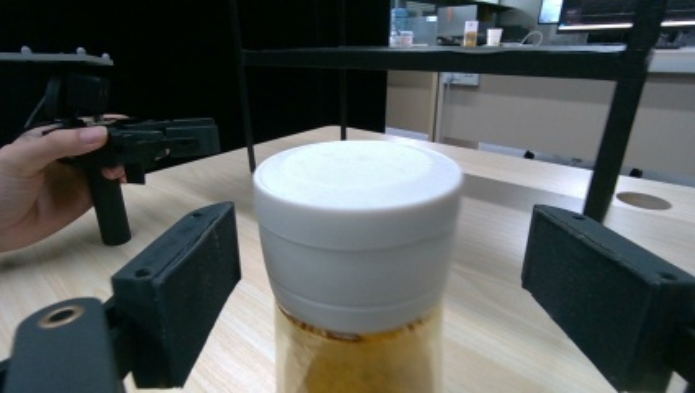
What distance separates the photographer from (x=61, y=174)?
266mm

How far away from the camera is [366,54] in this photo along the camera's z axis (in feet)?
0.770

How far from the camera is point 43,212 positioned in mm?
256
